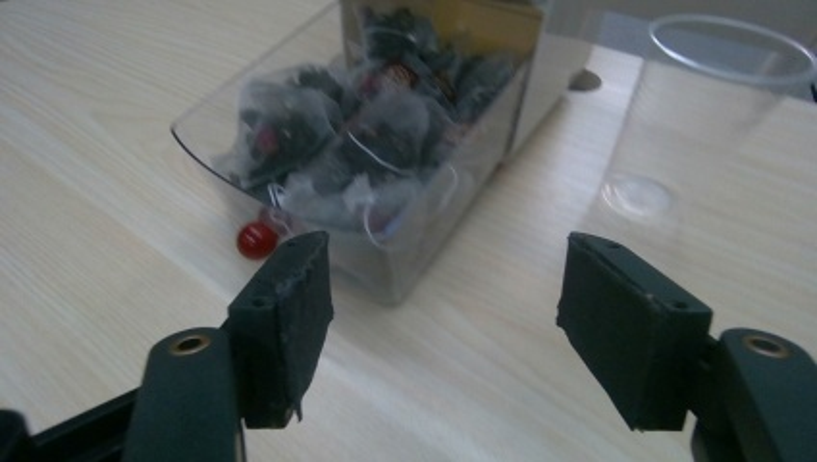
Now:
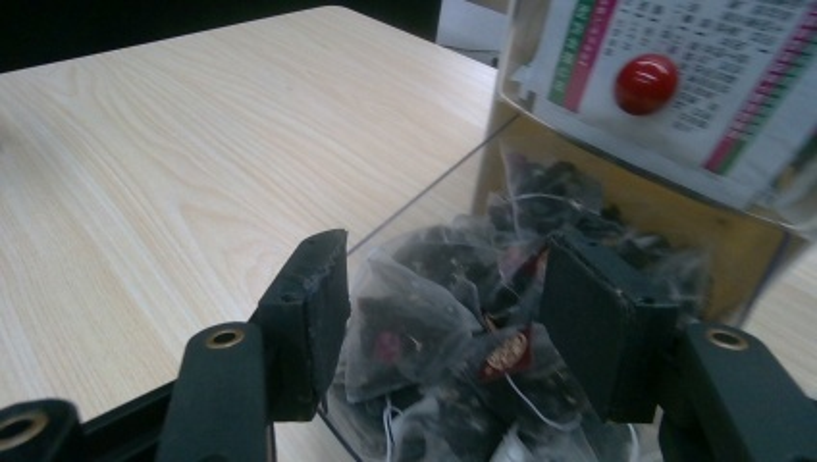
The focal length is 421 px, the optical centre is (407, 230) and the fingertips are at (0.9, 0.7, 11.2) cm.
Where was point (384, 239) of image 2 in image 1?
[258, 75]
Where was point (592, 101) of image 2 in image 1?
out of view
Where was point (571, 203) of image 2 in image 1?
[409, 37]
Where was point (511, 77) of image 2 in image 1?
out of view
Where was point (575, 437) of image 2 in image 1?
[408, 178]
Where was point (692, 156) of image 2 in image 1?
out of view
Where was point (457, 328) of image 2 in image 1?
[324, 132]
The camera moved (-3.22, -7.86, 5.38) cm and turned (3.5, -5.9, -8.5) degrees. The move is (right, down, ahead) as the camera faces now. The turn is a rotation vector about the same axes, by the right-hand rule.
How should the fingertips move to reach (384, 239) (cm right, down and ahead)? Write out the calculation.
Same point in image 1: (258, 75)
Lens distortion: small
With the camera's turn undone = (258, 75) rotated by (-3.5, 5.9, 8.5) degrees = (329, 91)
Shift in y = 91 - 239 = -148 px
Pixels from centre = 91 - 230 = -139 px
Depth = (focal length * move down - pixels from centre * move ahead) / shift = (421 * (-7.86) - (-139) * 5.38) / (-148) = (-3309.06 - (-747.82)) / (-148) = -2561.24 / (-148) = 17.3 cm
Right of the camera = (x - centre x) * depth / focal length = (384 - 407) * 17.3 / 421 = -0.9 cm
Down from the camera = (y - centre y) * depth / focal length = (239 - 230) * 17.3 / 421 = 0.4 cm
Offset = (right, down, depth) - fingertips = (-0.9, 0.4, 17.3) - (0.9, 0.7, 11.2) = (-1.8, -0.3, 6.1) cm
Is that point where the fingertips would close? no
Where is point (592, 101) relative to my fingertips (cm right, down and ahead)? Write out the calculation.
Same point in image 1: out of view, so can't triangulate
Depth by eye ~ 14.4 cm
Right of the camera = (x - centre x) * depth / focal length = (592 - 407) * 14.4 / 421 = 6.3 cm
Down from the camera = (y - centre y) * depth / focal length = (101 - 230) * 14.4 / 421 = -4.4 cm
Offset = (right, down, depth) - fingertips = (6.3, -4.4, 14.4) - (0.9, 0.7, 11.2) = (5.4, -5.1, 3.2) cm
Is that point where the fingertips would close? no
